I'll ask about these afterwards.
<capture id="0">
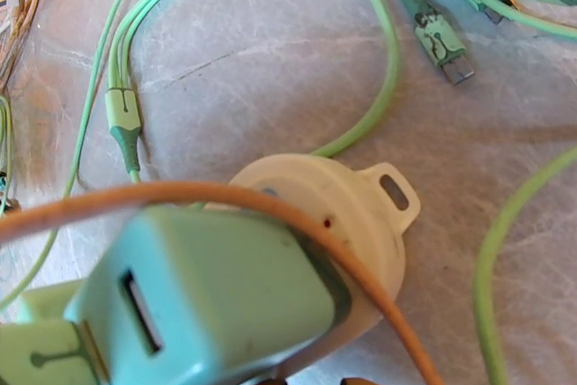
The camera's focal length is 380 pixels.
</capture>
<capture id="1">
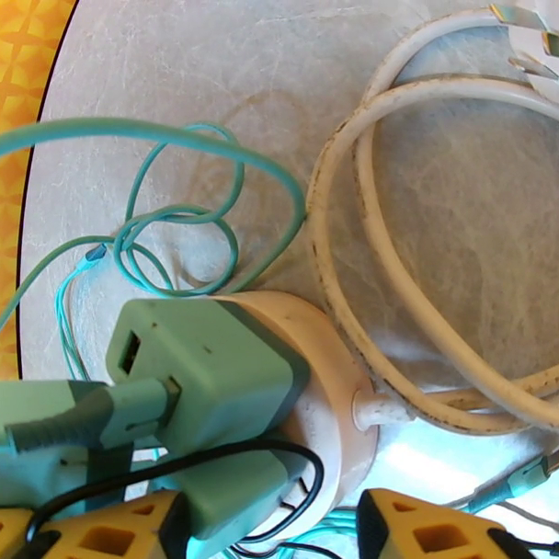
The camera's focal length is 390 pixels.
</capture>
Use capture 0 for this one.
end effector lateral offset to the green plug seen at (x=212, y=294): left by 16 millimeters
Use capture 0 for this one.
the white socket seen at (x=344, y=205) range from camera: 83 millimeters
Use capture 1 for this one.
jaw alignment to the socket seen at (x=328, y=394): right by 14 millimeters, up by 8 millimeters
